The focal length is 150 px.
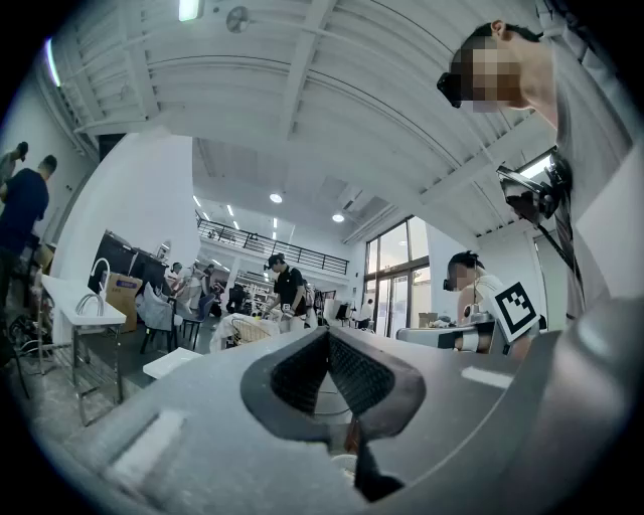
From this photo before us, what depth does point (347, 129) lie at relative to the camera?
125.3 centimetres

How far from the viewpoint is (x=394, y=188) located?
1673 mm

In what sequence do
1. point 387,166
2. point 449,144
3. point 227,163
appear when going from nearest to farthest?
point 449,144 < point 387,166 < point 227,163

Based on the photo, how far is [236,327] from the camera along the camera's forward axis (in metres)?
1.361

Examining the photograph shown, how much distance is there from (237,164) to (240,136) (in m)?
5.699

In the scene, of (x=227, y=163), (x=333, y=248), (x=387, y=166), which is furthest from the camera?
(x=333, y=248)

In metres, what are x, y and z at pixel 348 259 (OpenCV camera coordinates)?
(1.283, 0.265, 7.775)

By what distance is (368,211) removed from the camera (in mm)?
6406

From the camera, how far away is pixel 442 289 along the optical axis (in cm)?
293.4

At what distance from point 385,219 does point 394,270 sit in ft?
6.531

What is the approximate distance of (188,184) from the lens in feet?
8.807

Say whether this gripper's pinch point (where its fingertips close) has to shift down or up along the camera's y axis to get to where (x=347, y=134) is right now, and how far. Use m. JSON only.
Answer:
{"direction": "up", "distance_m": 1.273}

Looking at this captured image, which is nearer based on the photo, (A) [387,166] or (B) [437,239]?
(A) [387,166]

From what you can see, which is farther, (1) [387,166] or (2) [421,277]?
(2) [421,277]

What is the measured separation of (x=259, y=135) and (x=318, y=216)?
21.291 feet

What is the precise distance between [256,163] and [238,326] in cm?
627.9

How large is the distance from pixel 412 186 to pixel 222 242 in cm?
700.3

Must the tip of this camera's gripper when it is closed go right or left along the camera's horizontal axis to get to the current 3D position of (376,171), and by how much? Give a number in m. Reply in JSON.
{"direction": "right", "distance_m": 0.598}

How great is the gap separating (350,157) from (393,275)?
4586 millimetres

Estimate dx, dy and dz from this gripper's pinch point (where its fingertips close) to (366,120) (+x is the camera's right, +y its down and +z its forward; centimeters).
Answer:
(39.6, -131.7, 102.0)

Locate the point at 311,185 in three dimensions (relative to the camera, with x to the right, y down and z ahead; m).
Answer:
(-0.526, -2.905, 6.113)

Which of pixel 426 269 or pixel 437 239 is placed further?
pixel 426 269

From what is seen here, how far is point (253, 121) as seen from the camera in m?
1.163

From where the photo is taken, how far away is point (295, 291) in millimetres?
1833

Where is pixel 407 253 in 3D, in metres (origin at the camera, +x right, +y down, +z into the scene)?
(2.778, 0.004, 4.710)

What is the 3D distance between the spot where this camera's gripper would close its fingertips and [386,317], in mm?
5621

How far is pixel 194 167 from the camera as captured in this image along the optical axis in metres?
5.307
